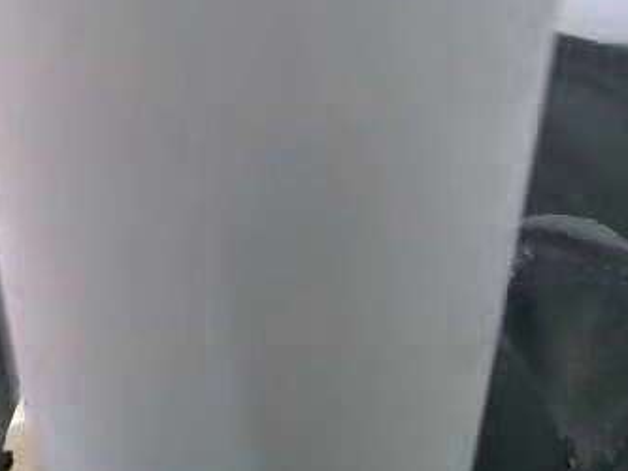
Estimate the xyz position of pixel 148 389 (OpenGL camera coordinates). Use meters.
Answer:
(-0.013, -0.012, -0.060)

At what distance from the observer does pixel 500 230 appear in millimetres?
66

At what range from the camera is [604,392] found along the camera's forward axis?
7.8 centimetres

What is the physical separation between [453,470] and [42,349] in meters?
0.041

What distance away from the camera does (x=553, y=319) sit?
0.278 ft

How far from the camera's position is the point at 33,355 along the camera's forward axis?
0.220 ft

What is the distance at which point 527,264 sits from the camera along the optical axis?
8.8 cm

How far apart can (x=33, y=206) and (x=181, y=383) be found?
0.059 ft

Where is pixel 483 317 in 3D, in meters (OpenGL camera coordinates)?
(0.015, -0.007, -0.071)

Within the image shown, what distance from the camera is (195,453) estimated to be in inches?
2.43

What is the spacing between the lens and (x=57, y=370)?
6.4 centimetres

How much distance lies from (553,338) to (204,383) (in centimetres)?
4.2

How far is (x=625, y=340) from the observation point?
0.247 feet

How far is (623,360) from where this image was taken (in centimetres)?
7.5

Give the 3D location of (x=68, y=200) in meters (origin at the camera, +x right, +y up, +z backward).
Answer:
(-0.018, 0.003, -0.056)

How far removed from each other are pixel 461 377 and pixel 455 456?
0.010 meters
